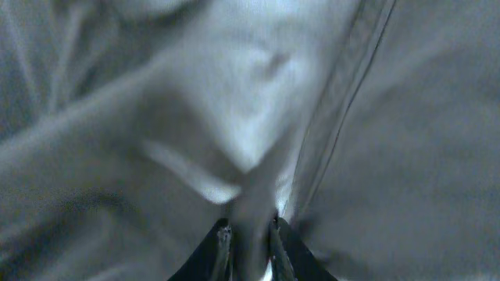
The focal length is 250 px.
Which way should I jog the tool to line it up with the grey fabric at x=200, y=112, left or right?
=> left
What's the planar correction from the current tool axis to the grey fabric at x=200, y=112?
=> left by 21 mm; up by 36 mm
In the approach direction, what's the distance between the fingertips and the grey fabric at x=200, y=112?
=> 31 mm
